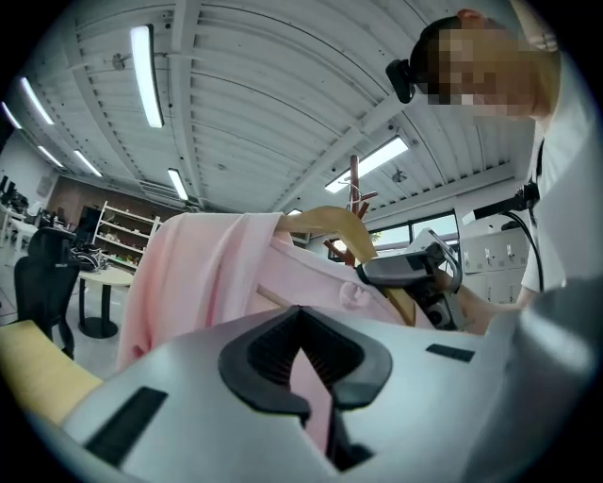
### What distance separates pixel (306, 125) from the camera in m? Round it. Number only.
1.4

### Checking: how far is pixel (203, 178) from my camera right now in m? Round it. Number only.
2.6

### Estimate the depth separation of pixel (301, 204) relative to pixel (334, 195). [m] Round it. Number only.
0.5

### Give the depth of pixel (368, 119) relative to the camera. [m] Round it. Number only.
1.1

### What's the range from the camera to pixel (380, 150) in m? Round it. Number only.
1.2

